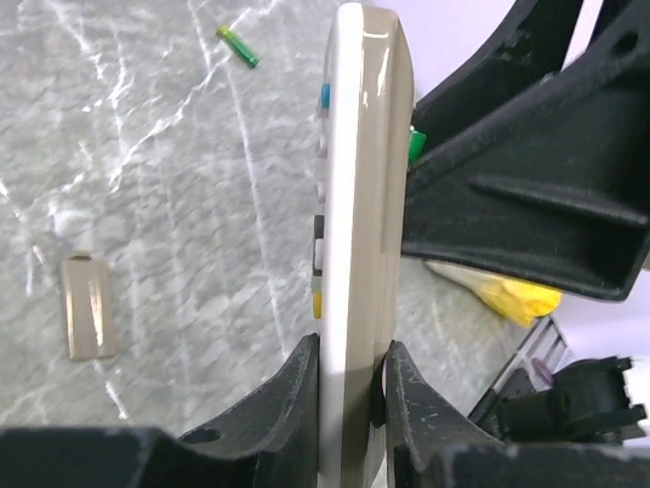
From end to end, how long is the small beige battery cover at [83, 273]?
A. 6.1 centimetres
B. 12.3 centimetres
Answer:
A.
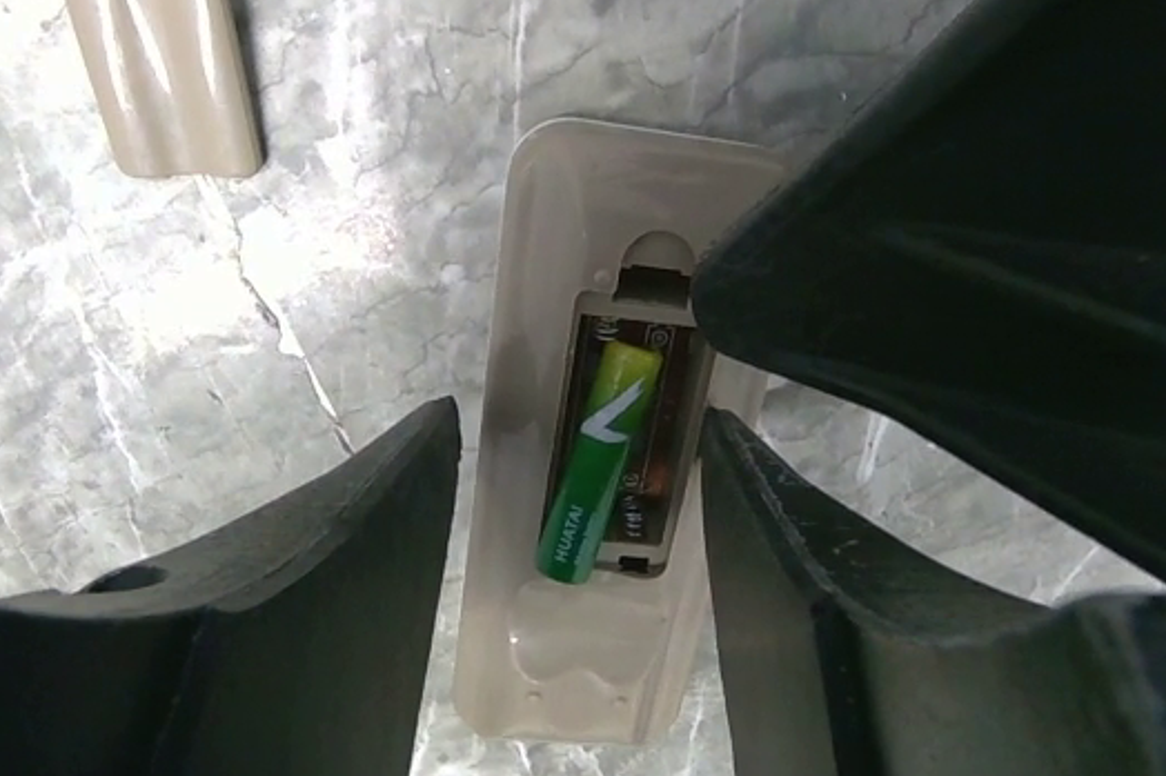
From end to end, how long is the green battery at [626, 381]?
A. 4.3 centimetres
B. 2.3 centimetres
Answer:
A.
